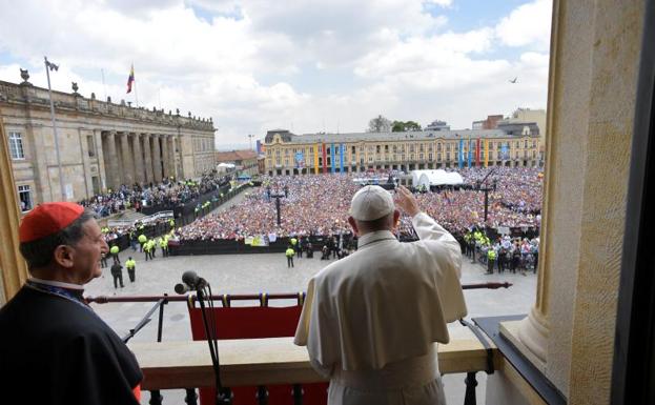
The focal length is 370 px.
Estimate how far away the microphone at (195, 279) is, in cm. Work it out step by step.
Opposite edges: (183, 272), (203, 288)
Actual size parallel to the image plane ≈ 12.2 cm
Apparent size = √((203 − 183)² + (288 − 272)²) = 26 px
Distance from the camera = focal length × actual size / apparent size = 370 × 12.2 / 26 = 173.6 cm
